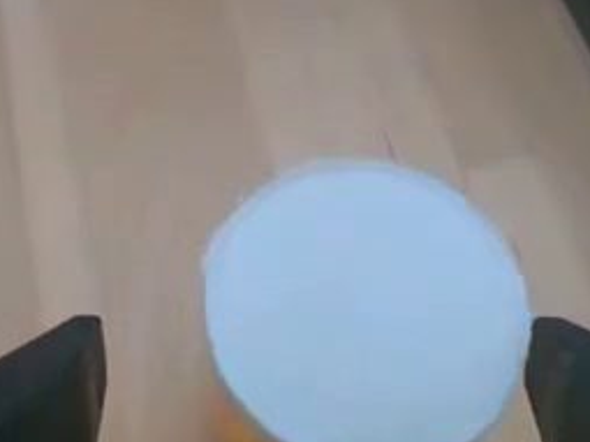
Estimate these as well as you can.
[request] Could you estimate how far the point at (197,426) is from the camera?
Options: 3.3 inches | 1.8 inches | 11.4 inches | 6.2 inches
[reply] 6.2 inches
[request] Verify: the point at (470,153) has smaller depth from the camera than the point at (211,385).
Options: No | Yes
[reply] No
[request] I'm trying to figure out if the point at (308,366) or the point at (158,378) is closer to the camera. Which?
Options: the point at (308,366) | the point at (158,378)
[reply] the point at (308,366)
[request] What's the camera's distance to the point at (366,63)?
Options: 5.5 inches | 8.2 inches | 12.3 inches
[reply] 8.2 inches
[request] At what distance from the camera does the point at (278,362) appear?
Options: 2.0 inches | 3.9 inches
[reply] 3.9 inches
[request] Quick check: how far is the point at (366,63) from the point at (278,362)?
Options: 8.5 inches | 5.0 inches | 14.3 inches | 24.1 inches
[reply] 5.0 inches
